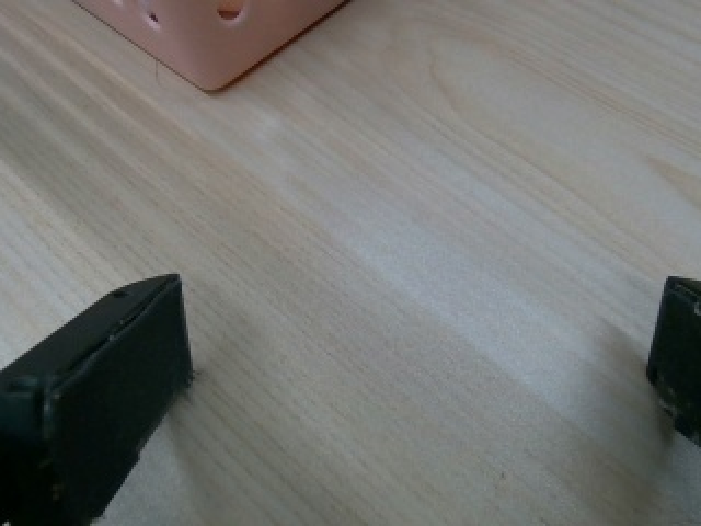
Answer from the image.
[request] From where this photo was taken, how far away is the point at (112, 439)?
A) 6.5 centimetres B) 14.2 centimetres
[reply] A
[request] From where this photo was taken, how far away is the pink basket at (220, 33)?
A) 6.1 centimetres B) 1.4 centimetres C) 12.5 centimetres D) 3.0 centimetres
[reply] C
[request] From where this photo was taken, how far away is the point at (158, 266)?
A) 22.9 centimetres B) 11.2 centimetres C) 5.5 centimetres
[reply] B
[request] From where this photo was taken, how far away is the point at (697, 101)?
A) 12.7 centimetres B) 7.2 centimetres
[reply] A
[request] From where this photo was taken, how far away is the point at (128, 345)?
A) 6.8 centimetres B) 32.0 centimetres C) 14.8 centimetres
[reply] A
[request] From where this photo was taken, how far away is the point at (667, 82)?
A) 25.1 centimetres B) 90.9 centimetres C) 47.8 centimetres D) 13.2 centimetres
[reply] D
